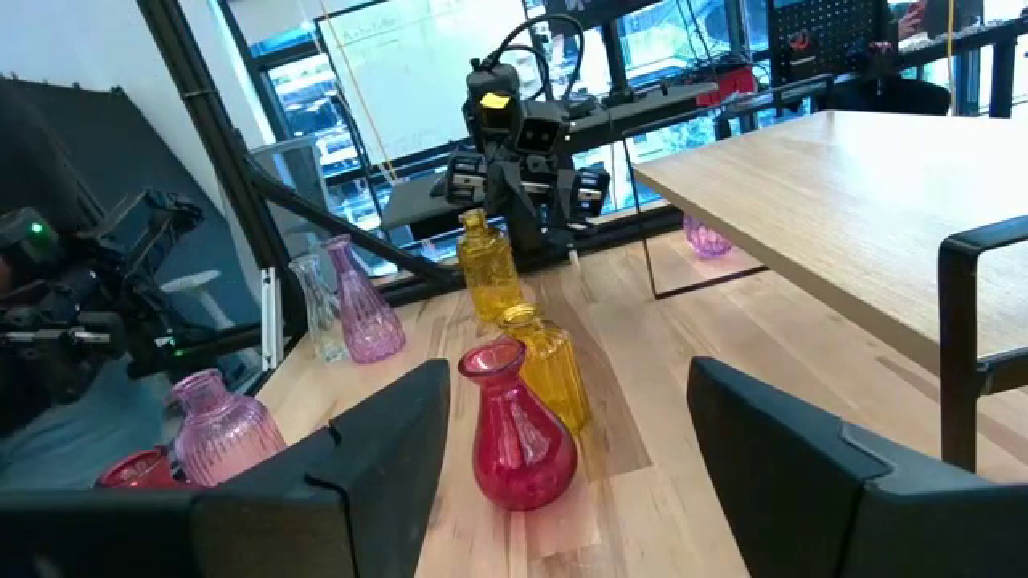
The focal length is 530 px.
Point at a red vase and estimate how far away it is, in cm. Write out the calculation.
Position in the image: (526, 455)
Opposite edges: (469, 351), (545, 503)
Apparent size = sqrt((545 - 469)**2 + (503 - 351)**2) = 170 px
Actual size ~ 10.4 cm
Distance = focal length * actual size / apparent size = 530 * 10.4 / 170 = 32.4 cm
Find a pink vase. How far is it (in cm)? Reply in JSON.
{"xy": [230, 435], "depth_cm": 33.9}
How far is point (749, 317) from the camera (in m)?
0.48
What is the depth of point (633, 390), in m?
0.42
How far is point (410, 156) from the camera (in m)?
3.17
